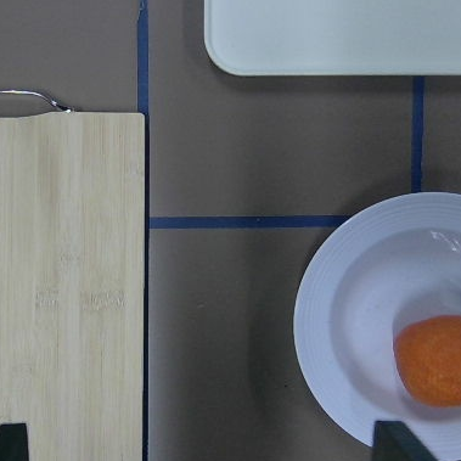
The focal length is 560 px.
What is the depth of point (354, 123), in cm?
49.4
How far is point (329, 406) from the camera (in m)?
0.471
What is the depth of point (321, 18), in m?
0.484
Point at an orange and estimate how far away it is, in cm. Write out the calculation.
Pixel: (444, 353)
Endpoints: (437, 316), (455, 406)
Size in pixels = sqrt((455 - 437)^2 + (406 - 316)^2) = 92 px
Actual size ≈ 7.2 cm
Distance = focal length * actual size / size in pixels = 560 * 7.2 / 92 = 43.8 cm
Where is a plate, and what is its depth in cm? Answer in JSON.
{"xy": [417, 257], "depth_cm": 49.0}
